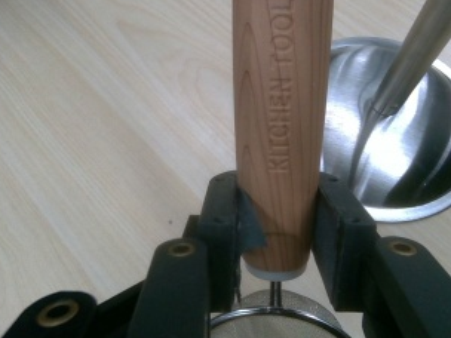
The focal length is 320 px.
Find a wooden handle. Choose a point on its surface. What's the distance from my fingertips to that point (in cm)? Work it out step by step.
Where the fingertips would meet: at (269, 201), depth ≈ 11.2 cm
Wooden handle: at (282, 25), depth ≈ 7.4 cm
Ahead = object depth - fingertip depth = 7.4 - 11.2 = -3.8 cm
Right of the fingertips ≈ 0.0 cm
Down from the fingertips ≈ -4.3 cm
Distance = √(ahead² + right² + down²) = √((-3.8)² + 0.0² + (-4.3)²) = 5.7 cm
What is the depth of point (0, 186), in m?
0.221
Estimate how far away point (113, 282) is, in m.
0.195
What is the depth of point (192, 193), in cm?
21.2
